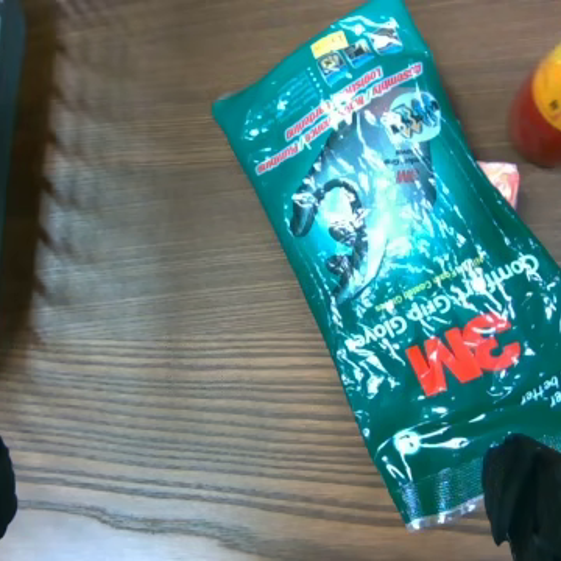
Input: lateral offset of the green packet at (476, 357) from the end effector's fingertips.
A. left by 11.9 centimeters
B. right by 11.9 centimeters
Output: B. right by 11.9 centimeters
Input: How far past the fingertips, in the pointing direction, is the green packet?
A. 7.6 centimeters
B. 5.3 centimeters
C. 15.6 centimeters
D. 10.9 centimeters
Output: C. 15.6 centimeters
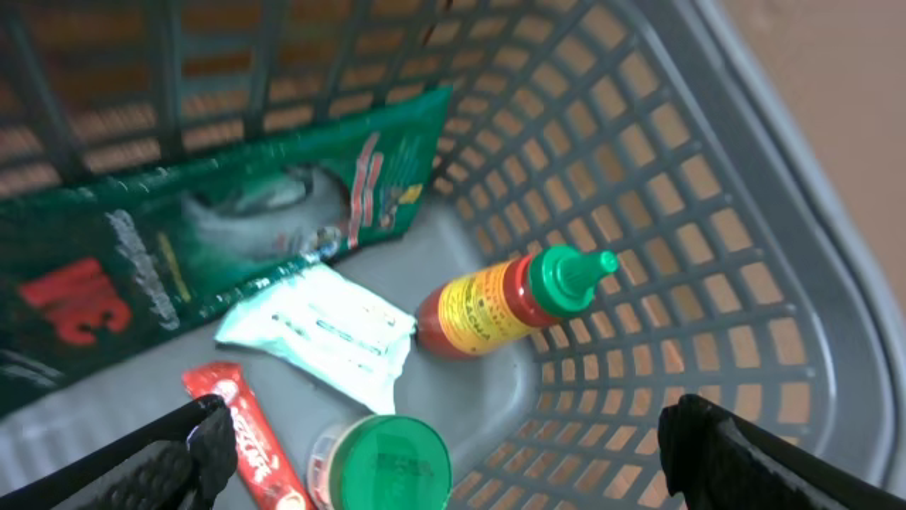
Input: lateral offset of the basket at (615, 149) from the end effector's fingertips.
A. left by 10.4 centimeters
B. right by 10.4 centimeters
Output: B. right by 10.4 centimeters
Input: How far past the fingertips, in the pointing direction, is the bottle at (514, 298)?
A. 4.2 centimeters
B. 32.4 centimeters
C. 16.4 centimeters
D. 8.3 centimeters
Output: C. 16.4 centimeters
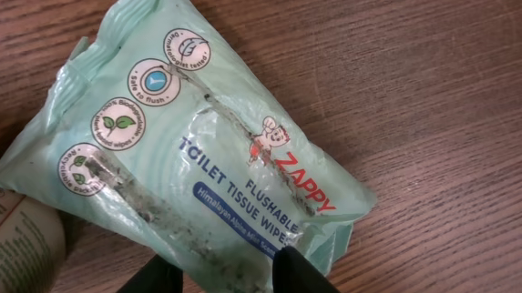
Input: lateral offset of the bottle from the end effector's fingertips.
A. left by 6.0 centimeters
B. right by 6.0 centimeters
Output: A. left by 6.0 centimeters
